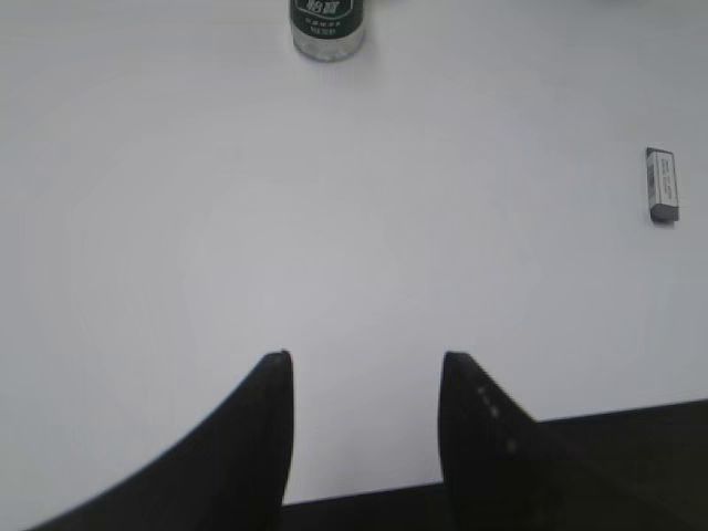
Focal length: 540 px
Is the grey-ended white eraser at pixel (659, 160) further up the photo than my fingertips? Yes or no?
Yes
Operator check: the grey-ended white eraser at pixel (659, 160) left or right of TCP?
right
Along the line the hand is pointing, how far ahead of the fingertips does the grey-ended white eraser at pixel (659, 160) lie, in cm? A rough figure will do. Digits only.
29
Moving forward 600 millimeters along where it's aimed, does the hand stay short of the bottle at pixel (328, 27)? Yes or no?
No
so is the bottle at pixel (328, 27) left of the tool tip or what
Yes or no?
Yes
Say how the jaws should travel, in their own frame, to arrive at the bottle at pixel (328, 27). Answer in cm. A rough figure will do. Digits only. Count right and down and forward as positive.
[-2, -8, 33]
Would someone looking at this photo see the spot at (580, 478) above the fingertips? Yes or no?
No
